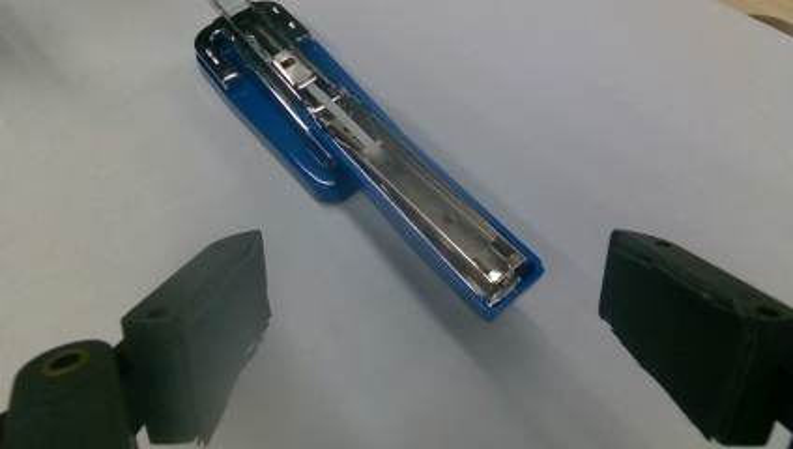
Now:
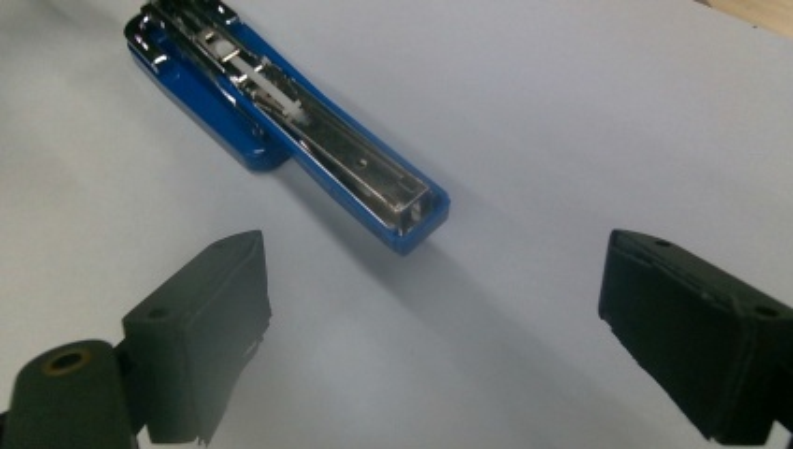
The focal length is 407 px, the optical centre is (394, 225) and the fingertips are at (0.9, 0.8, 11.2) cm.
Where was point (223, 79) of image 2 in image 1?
[299, 107]
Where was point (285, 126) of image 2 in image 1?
[364, 166]
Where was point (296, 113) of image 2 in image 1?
[377, 153]
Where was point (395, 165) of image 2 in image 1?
[485, 225]
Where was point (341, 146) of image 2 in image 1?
[426, 197]
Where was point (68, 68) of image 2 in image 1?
[138, 78]
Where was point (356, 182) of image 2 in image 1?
[440, 237]
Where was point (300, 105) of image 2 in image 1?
[381, 145]
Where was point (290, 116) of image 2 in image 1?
[370, 156]
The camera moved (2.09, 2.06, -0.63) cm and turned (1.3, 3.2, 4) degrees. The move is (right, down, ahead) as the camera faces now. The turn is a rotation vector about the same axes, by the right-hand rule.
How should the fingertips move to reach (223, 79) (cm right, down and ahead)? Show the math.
In image 1: (299, 107)
Lens distortion: small
With the camera's turn undone = (299, 107) rotated by (-1.3, -3.2, -4) degrees = (268, 123)
Parallax in x = 268 - 223 = 45 px
Pixels from centre = 268 - 394 = -126 px
Depth = (focal length * move right - pixels from centre * move ahead) / parallax = (407 * 2.09 - (-126) * (-0.63)) / 45 = (850.63 - 79.38) / 45 = 771.25 / 45 = 17.1 cm
Right of the camera = (x - centre x) * depth / focal length = (223 - 394) * 17.1 / 407 = -7.2 cm
Down from the camera = (y - centre y) * depth / focal length = (79 - 225) * 17.1 / 407 = -6.1 cm
From the fingertips = (right, down, depth) - fingertips = (-7.2, -6.1, 17.1) - (0.9, 0.8, 11.2) = (-8.1, -6.9, 5.9) cm
Between the fingers? no
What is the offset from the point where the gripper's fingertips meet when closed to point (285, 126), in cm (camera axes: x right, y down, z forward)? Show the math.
In image 1: (364, 166)
Lens distortion: small
With the camera's turn undone = (364, 166) rotated by (-1.3, -3.2, -4) degrees = (337, 178)
Parallax in x = 337 - 285 = 52 px
Pixels from centre = 337 - 394 = -57 px
Depth = (focal length * move right - pixels from centre * move ahead) / parallax = (407 * 2.09 - (-57) * (-0.63)) / 52 = (850.63 - 35.91) / 52 = 814.72 / 52 = 15.7 cm
Right of the camera = (x - centre x) * depth / focal length = (285 - 394) * 15.7 / 407 = -4.2 cm
Down from the camera = (y - centre y) * depth / focal length = (126 - 225) * 15.7 / 407 = -3.8 cm
From the fingertips = (right, down, depth) - fingertips = (-4.2, -3.8, 15.7) - (0.9, 0.8, 11.2) = (-5.1, -4.6, 4.5) cm
Between the fingers? no
